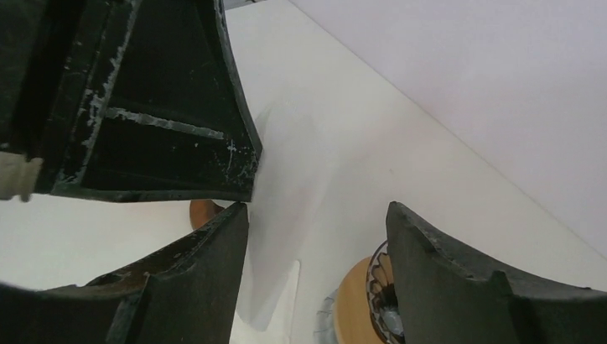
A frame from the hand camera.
Tell me the distance from the viewpoint to the spot at (548,28).
47.3 cm
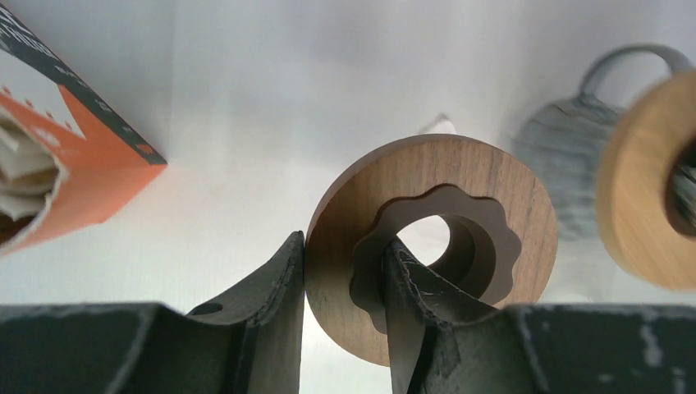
Tell me the distance from the viewpoint to the spot at (424,303).
7.7 cm
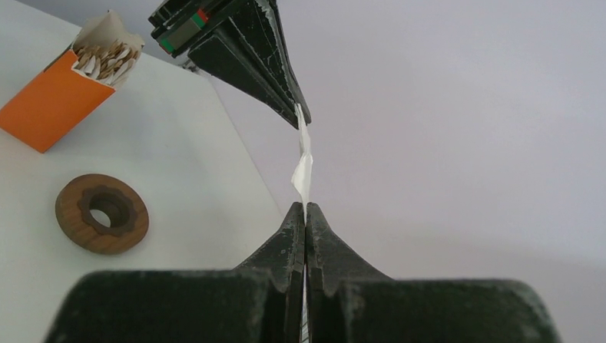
Tell me the distance from the viewpoint to the spot at (545,62).
55.2 cm
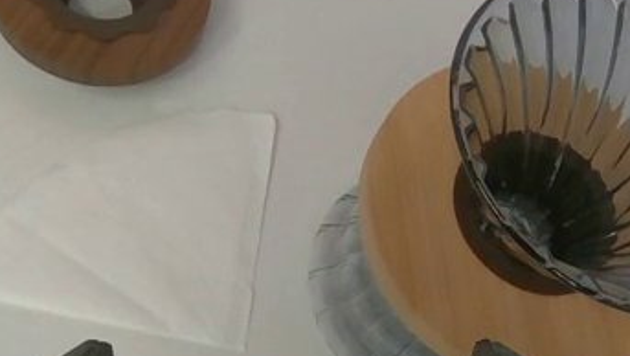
Tell me the distance from the viewpoint to the spot at (382,178).
26.3 cm
